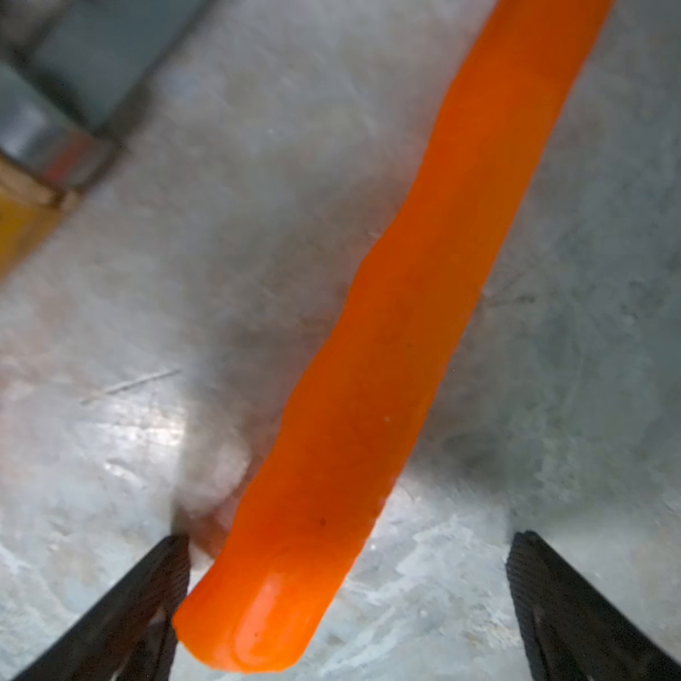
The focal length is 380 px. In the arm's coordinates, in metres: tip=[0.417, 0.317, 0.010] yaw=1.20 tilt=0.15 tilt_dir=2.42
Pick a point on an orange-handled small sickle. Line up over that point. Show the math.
Orange-handled small sickle: pixel (247, 620)
Spot straight below the gripper: (344, 554)
Error right in the image ≈ -0.020 m
Error up in the image ≈ 0.005 m (measured parallel to the ground, though from here the point appears below the landing spot)
Image right, in the arm's axes = (cos(yaw), sin(yaw)) = (cos(1.20), sin(1.20)) = (0.362, 0.932)
Image up, in the arm's axes = (-sin(yaw), cos(yaw)) = (-0.932, 0.362)
Move = error right × image right + error up × image up = -0.020 × (0.362, 0.932) + 0.005 × (-0.932, 0.362) = (-0.012, -0.017) m
New position = tip + move = (0.417, 0.317) + (-0.012, -0.017) = (0.405, 0.300) m
Length of the move = √((-0.012)² + (-0.017)²) = 0.021 m
Lined up before the move (within 0.02 m)? 0.021 ≥ 0.02, so no
